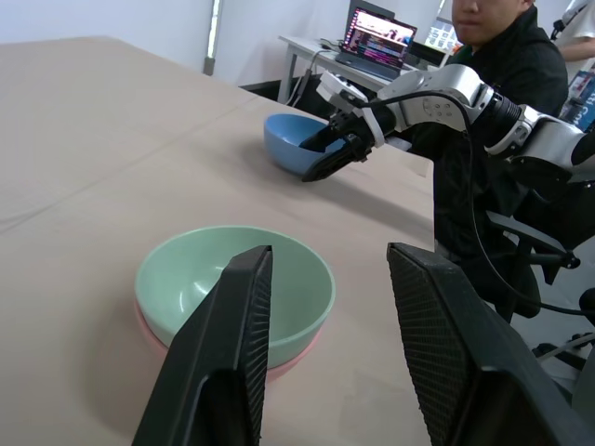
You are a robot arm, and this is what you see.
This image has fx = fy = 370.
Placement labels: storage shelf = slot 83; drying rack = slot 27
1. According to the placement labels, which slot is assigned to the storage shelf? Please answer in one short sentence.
The storage shelf is assigned slot 83.
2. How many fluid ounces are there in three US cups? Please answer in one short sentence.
Three US cups contain 24 US fluid ounces.
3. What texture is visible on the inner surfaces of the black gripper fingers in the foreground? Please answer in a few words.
Ridged, with parallel grooves
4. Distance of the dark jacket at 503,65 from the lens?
The dark jacket at 503,65 sits 91.2 centimetres from the camera.
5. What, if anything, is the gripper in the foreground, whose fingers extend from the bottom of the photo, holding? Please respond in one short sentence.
The gripper in the foreground is not holding anything.
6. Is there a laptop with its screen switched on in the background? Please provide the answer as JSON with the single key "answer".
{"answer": "yes"}
